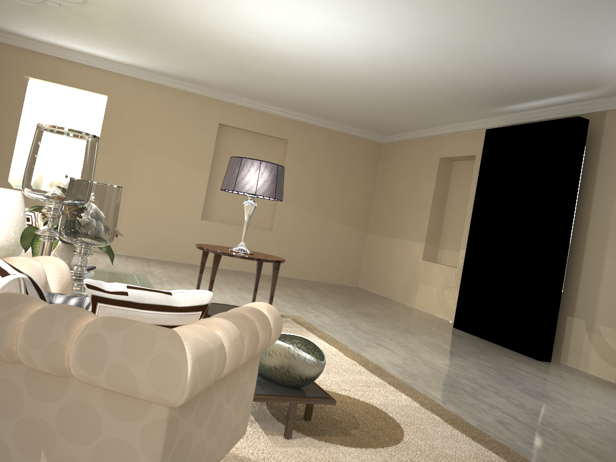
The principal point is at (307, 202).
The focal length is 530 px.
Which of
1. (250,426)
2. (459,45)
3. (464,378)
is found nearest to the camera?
(250,426)

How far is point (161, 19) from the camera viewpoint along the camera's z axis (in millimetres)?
4770

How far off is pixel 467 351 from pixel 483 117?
2882 millimetres

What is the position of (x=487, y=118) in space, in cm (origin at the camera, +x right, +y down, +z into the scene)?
(205, -96, 609)

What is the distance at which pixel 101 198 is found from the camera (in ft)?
7.45

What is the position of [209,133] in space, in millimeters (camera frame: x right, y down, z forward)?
(-1330, -936, 7202)

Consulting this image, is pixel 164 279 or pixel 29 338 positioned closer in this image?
pixel 29 338

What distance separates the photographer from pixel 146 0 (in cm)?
437

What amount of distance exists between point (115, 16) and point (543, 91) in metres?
3.98

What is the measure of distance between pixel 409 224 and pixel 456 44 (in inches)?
135

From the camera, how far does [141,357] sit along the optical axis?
0.95 metres

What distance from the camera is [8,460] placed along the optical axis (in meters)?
1.04

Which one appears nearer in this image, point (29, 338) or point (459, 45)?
point (29, 338)

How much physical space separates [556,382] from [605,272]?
117 cm

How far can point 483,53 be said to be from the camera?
418 centimetres

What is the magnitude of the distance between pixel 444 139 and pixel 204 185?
10.6ft

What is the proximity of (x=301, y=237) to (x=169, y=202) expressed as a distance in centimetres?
195

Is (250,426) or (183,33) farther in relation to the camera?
(183,33)

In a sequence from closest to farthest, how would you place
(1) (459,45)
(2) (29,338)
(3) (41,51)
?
(2) (29,338), (1) (459,45), (3) (41,51)

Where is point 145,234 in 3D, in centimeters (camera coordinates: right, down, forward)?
(-211, 42, 692)

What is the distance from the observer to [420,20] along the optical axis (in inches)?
149

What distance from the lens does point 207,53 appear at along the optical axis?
5.55m

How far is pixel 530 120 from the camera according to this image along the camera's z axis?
5.46 metres
